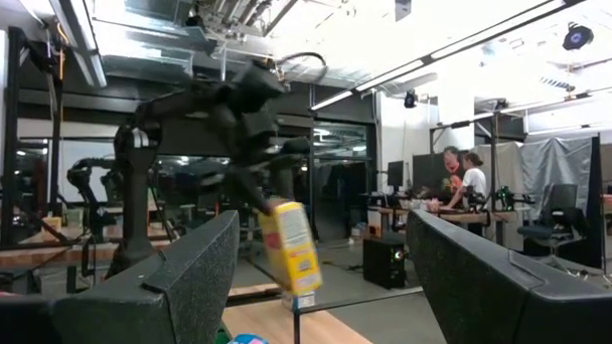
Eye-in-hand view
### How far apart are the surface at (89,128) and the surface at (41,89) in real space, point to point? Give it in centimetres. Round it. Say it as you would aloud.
eighty-two centimetres

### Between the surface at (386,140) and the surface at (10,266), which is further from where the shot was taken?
the surface at (386,140)

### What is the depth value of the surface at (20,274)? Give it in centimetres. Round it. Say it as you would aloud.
one hundred fifty-one centimetres

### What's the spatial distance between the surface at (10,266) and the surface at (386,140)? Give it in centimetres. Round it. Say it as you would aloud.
four hundred fifty-two centimetres

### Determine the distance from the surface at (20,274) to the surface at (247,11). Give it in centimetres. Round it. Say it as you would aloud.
two hundred ninety-three centimetres

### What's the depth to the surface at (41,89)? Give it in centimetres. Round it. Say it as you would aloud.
three hundred forty-five centimetres

